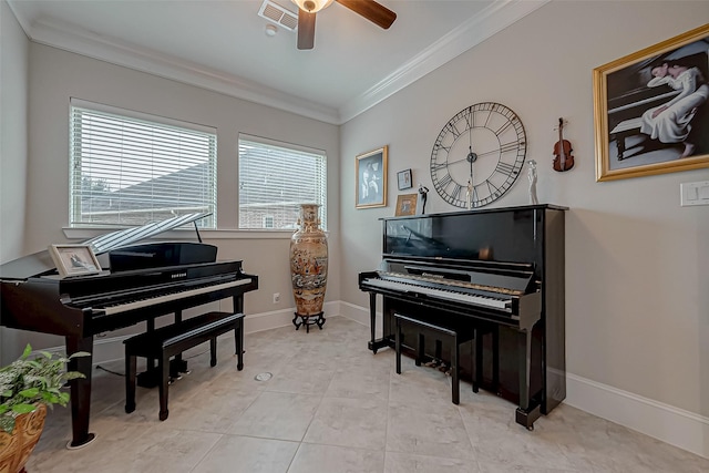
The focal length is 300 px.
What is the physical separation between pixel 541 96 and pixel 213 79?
3059mm

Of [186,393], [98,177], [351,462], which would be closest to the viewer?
[351,462]

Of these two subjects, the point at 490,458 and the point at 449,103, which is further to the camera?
the point at 449,103

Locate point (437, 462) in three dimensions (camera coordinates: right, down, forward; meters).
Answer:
(0.40, 1.08, 1.41)

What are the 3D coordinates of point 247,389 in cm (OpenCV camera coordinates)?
(-76, 109, 210)

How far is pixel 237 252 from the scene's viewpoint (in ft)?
10.8

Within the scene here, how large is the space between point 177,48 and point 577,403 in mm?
4198

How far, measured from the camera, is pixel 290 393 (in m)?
2.04

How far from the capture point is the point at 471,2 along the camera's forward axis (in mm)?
2174

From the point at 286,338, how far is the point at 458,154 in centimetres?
249

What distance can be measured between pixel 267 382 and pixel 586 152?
2674 millimetres

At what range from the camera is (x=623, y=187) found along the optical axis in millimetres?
1708

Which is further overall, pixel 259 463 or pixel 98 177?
pixel 98 177

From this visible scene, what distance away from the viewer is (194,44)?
266cm

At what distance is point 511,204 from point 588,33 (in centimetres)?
112

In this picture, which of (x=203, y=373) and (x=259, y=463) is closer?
(x=259, y=463)

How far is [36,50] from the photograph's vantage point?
92.2 inches

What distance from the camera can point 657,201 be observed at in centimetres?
159

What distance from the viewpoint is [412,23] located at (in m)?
2.38

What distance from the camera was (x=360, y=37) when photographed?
2.54 meters

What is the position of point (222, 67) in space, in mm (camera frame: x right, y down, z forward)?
(-1348, -1726, 3004)

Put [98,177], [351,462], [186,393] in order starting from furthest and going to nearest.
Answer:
[98,177], [186,393], [351,462]

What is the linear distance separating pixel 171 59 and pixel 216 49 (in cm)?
51
